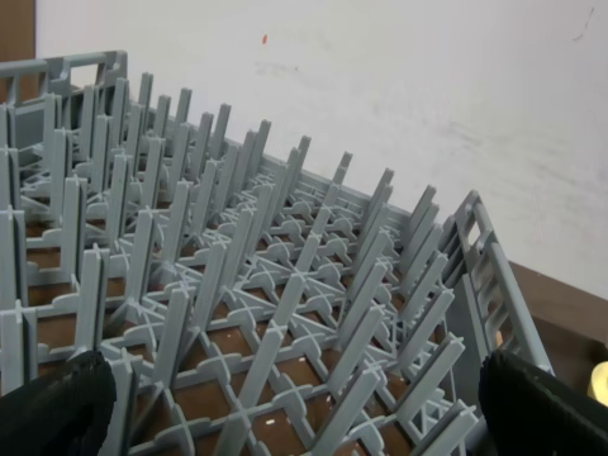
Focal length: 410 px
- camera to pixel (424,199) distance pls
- 49.9 centimeters
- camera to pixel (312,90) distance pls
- 57.1 centimeters
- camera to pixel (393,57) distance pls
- 53.5 centimeters
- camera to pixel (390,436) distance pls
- 28.3 centimeters
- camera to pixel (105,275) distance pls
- 22.7 centimeters
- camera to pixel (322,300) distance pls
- 36.1 centimeters
